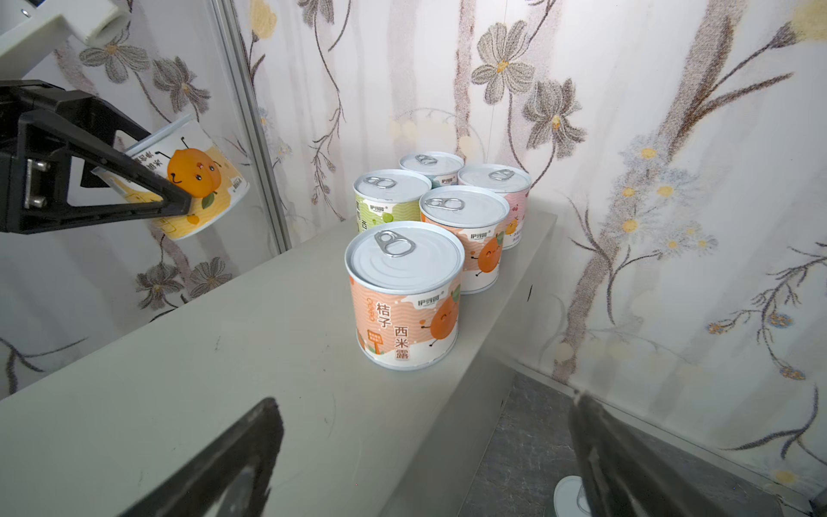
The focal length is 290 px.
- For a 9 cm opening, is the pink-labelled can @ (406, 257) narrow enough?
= Yes.
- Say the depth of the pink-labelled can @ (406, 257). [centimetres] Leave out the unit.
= 18.5
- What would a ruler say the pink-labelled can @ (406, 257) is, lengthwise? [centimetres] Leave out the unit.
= 9.6
